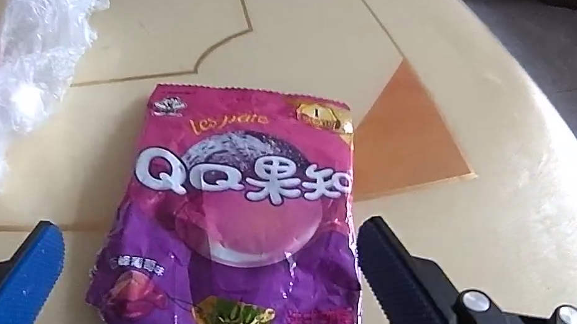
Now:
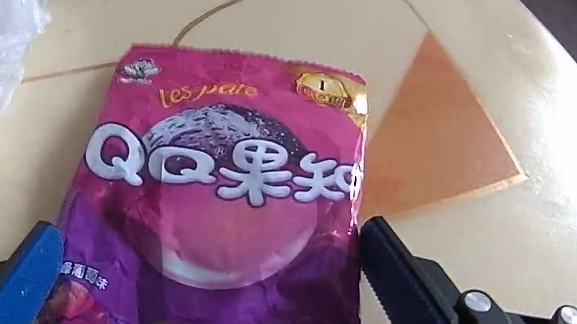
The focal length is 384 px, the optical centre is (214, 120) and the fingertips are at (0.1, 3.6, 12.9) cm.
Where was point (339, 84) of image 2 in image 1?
[329, 111]
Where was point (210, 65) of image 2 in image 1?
[226, 99]
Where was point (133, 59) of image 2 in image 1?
[162, 96]
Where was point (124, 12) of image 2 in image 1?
[154, 35]
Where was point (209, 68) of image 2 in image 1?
[226, 102]
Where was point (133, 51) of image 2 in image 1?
[160, 89]
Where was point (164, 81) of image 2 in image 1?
[192, 114]
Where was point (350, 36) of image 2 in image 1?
[338, 63]
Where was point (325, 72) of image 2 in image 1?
[318, 102]
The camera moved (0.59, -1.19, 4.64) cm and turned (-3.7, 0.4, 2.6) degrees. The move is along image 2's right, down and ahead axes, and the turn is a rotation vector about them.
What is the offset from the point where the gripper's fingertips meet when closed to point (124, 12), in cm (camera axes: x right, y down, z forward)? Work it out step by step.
Match in image 1: (154, 35)
Lens distortion: too large to triangulate
Depth by eye ≈ 21.0 cm
Right of the camera ≈ -5.2 cm
Down from the camera ≈ -6.2 cm
Offset = (right, down, depth) - fingertips = (-5.2, -6.2, 21.0) - (0.1, 3.6, 12.9) = (-5.3, -9.8, 8.1) cm
Is that point where the fingertips would close? no
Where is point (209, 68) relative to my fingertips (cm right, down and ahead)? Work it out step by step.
Match in image 1: (226, 102)
Lens distortion: small
Corrected for the turn = (226, 102) rotated by (3.7, -0.4, -2.6) degrees = (222, 77)
Shift in x = 222 - 209 = 13 px
Pixels from centre = 222 - 214 = 8 px
Depth = (focal length * move right - pixels from centre * move ahead) / shift = (384 * 0.59 - 8 * 4.64) / 13 = (226.56 - 37.12) / 13 = 189.44 / 13 = 14.6 cm
Right of the camera = (x - centre x) * depth / focal length = (209 - 214) * 14.6 / 384 = -0.2 cm
Down from the camera = (y - centre y) * depth / focal length = (68 - 120) * 14.6 / 384 = -2.0 cm
Offset = (right, down, depth) - fingertips = (-0.2, -2.0, 14.6) - (0.1, 3.6, 12.9) = (-0.3, -5.6, 1.7) cm
Is that point where the fingertips would close? no
